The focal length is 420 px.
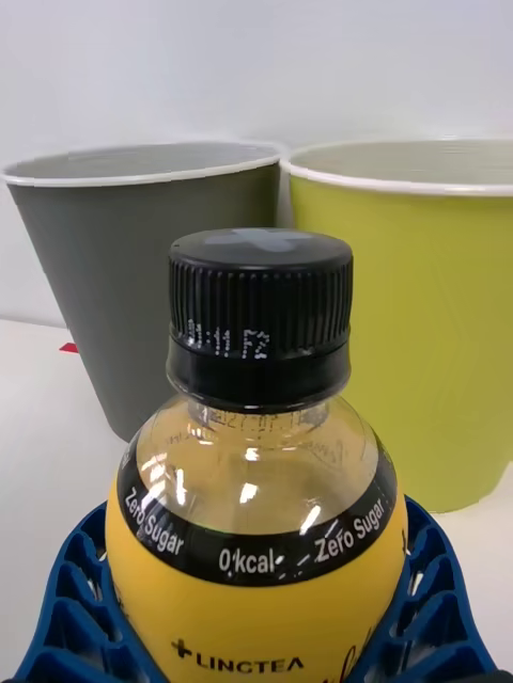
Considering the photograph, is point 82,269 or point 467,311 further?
point 82,269

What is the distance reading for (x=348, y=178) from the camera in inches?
7.67

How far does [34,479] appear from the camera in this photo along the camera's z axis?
0.347 m

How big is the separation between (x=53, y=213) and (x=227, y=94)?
0.202m

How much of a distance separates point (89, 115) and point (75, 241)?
0.224 meters

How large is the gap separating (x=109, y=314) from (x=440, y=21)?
310 mm

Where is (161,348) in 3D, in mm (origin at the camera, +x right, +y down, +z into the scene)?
(-65, 3, 303)

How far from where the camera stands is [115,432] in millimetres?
389

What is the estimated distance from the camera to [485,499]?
1.022ft

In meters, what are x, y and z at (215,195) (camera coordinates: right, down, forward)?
(-0.022, -0.088, 0.249)

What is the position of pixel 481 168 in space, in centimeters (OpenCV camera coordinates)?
(17.7, -13.7, 32.1)

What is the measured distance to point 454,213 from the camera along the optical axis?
177mm

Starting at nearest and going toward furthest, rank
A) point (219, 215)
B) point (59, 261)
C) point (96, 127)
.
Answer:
point (219, 215) → point (59, 261) → point (96, 127)

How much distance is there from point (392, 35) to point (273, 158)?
0.144 m

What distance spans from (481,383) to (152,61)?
37.0 cm

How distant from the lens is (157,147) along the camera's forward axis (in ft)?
1.265

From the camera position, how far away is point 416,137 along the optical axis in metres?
0.335

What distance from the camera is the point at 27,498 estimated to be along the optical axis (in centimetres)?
33.0

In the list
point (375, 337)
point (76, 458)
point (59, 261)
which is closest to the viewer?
point (375, 337)

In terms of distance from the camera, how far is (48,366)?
496 millimetres

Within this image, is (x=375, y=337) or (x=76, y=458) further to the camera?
(x=76, y=458)

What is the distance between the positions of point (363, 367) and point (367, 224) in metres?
0.088

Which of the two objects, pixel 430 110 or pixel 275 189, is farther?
pixel 430 110
